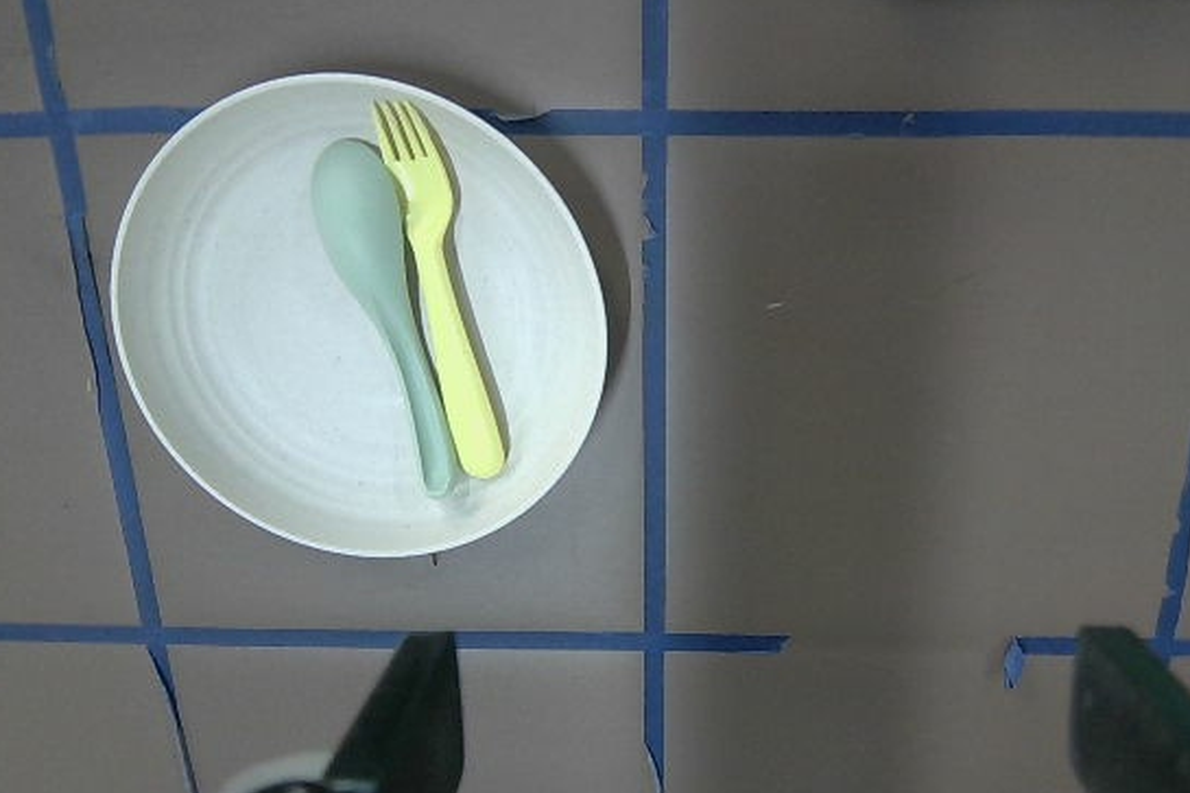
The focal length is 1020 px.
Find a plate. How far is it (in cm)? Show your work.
Pixel: (263, 376)
Endpoints: (112, 315), (603, 315)
Apparent size = 603 - 112 = 491 px
Physical size ≈ 19.6 cm
Distance from the camera = focal length * physical size / apparent size = 1020 * 19.6 / 491 = 40.7 cm
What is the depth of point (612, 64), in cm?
40.1
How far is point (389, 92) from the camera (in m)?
0.38
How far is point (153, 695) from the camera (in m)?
0.50
